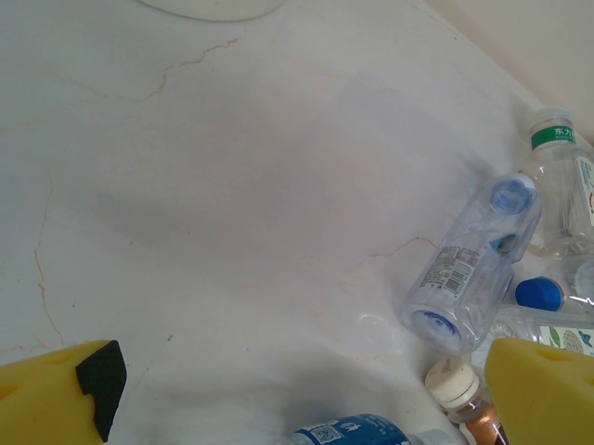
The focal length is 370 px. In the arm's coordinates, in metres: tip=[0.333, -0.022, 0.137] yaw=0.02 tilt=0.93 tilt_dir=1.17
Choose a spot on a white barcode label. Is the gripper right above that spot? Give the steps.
White barcode label: at (452, 268)
Going straight down, the gripper lands at: (194, 362)
Gap right in the picture ≈ 0.152 m
Gap up in the picture ≈ 0.056 m
Picture right, in the arm's axes = (cos(yaw), sin(yaw)) = (cos(0.02), sin(0.02)) = (1.000, 0.020)
Picture up, in the arm's axes = (-sin(yaw), cos(yaw)) = (-0.020, 1.000)
Move = gap right · picture right + gap up · picture up = 0.152 · (1.000, 0.020) + 0.056 · (-0.020, 1.000) = (0.151, 0.059) m
New position = tip + move = (0.333, -0.022) + (0.151, 0.059) = (0.484, 0.037) m
Length of the move = √(0.151² + 0.059²) = 0.162 m
Lined up (within 0.02 m)? 0.162 ≥ 0.02, so no
